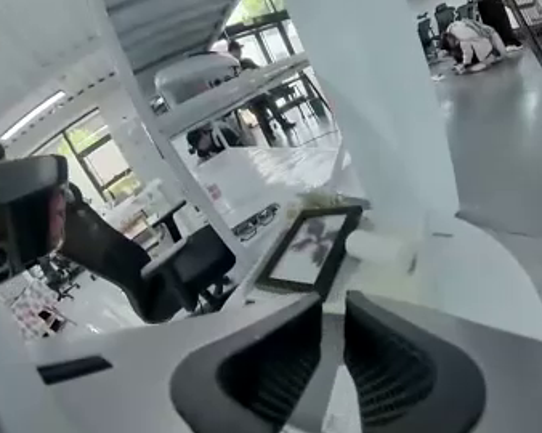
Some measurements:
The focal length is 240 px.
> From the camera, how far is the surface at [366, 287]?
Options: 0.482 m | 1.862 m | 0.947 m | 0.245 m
0.245 m
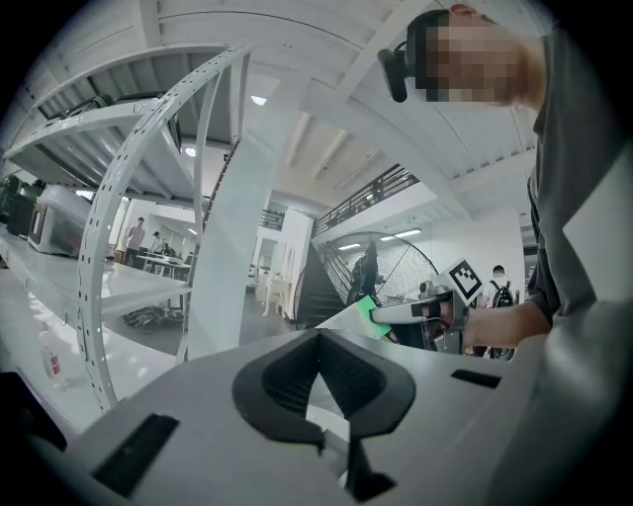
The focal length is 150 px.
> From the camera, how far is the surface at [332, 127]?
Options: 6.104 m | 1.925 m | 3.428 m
3.428 m
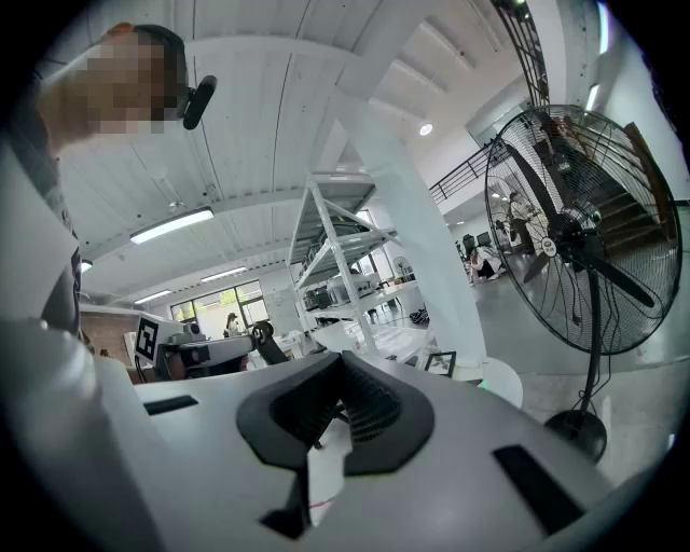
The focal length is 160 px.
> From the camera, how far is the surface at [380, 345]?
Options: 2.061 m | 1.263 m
1.263 m
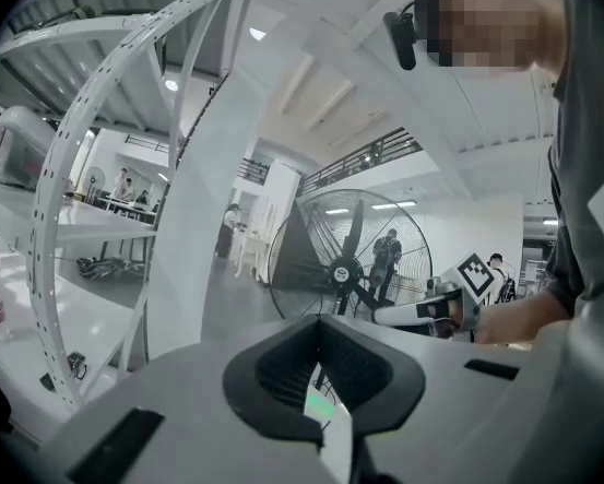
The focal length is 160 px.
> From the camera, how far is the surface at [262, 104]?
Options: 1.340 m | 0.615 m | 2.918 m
0.615 m
